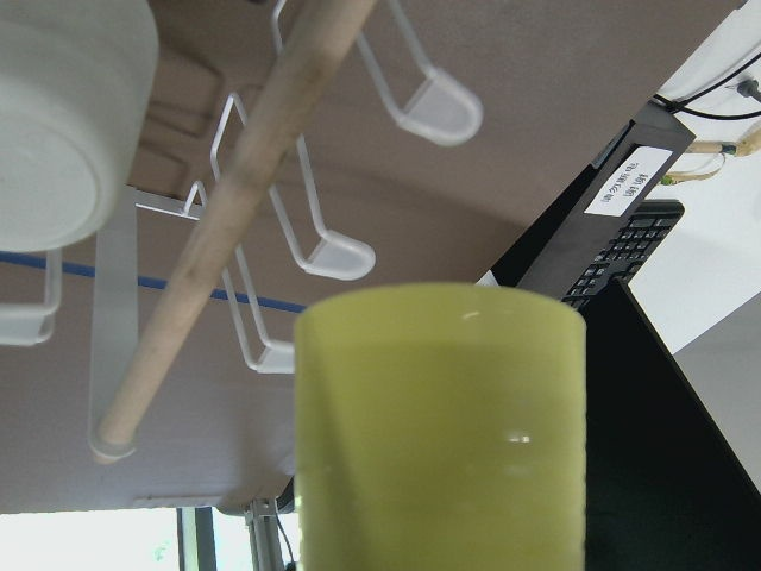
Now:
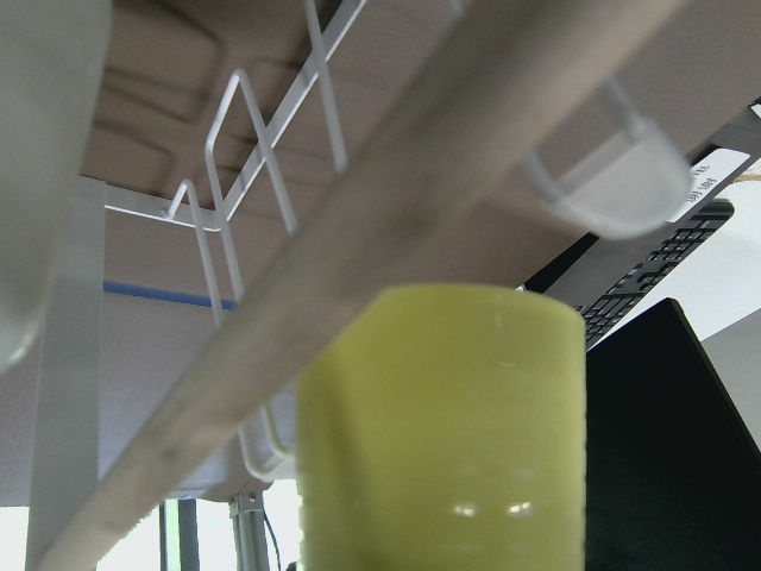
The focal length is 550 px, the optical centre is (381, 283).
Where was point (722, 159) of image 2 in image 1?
[647, 157]
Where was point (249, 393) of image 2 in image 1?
[233, 217]
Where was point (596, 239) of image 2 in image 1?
[552, 235]
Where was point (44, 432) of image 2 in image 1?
[100, 348]
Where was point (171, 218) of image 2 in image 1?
[186, 214]
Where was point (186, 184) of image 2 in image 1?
[197, 185]
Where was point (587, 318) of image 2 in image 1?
hidden
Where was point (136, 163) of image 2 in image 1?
[159, 171]
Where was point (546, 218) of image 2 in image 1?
[495, 209]
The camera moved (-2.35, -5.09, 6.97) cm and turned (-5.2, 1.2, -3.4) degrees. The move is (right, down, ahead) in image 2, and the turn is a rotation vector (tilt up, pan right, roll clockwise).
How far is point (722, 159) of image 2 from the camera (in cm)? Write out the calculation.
Same point in image 1: (647, 157)
Lens distortion: small
Without the rotation = (647, 157) rotated by (5.2, -1.2, 3.4) degrees = (648, 121)
Shift in x = 648 - 722 = -74 px
Pixels from centre = 648 - 381 = 267 px
Depth = (focal length * move right - pixels from centre * move ahead) / shift = (550 * (-2.35) - 267 * 6.97) / (-74) = (-1292.5 - 1860.99) / (-74) = -3153.49 / (-74) = 42.6 cm
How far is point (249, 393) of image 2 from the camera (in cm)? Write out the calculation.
Same point in image 1: (233, 217)
Lens distortion: small
Without the rotation = (233, 217) rotated by (5.2, -1.2, 3.4) degrees = (224, 156)
Shift in y = 156 - 393 = -237 px
Pixels from centre = 156 - 283 = -127 px
Depth = (focal length * move down - pixels from centre * move ahead) / shift = (550 * (-5.09) - (-127) * 6.97) / (-237) = (-2799.5 - (-885.19)) / (-237) = -1914.31 / (-237) = 8.1 cm
